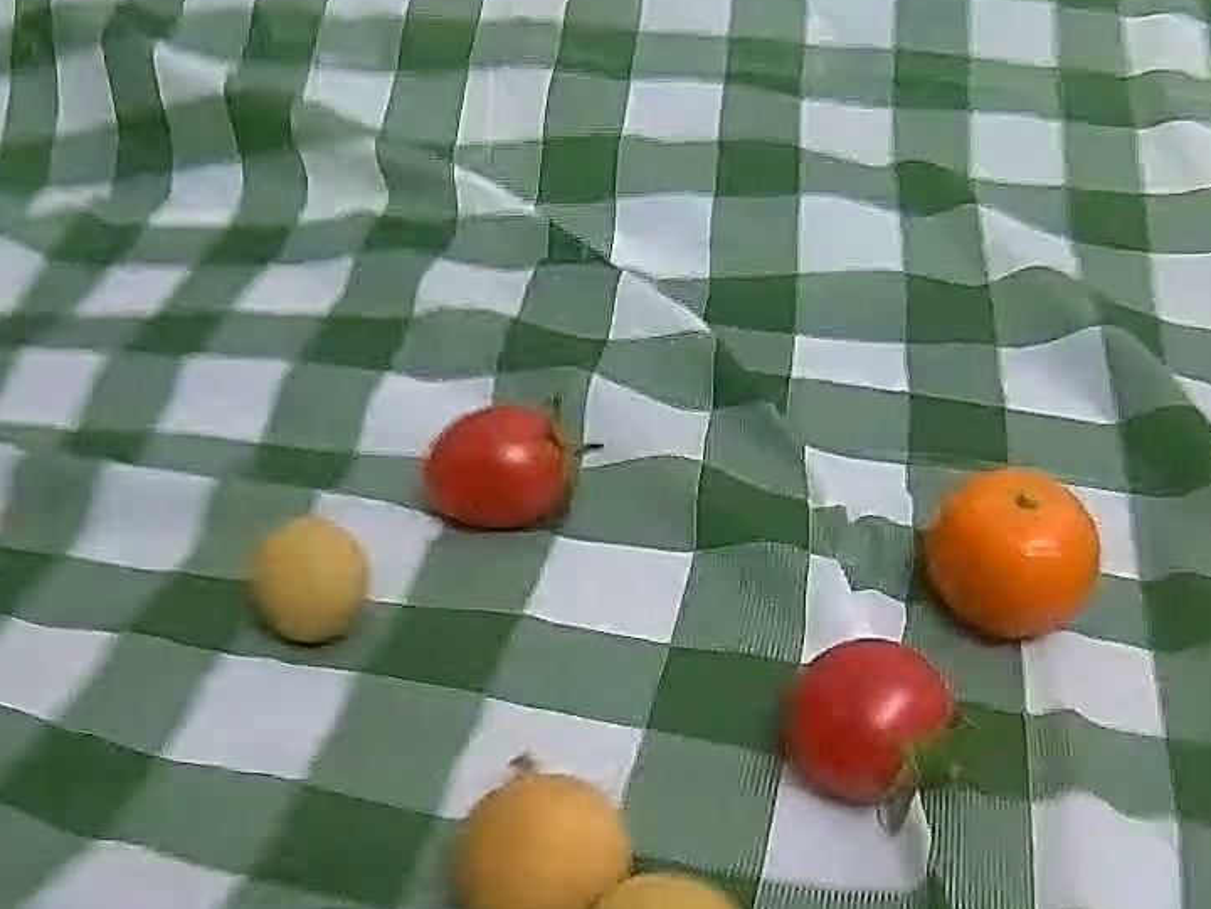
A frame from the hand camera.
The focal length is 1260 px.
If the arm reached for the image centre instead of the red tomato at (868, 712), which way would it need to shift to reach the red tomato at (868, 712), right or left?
Right

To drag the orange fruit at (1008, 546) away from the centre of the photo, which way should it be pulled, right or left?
Right

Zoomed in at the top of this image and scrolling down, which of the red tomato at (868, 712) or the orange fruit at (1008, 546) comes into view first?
The orange fruit

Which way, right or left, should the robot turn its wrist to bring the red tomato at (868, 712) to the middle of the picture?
Right

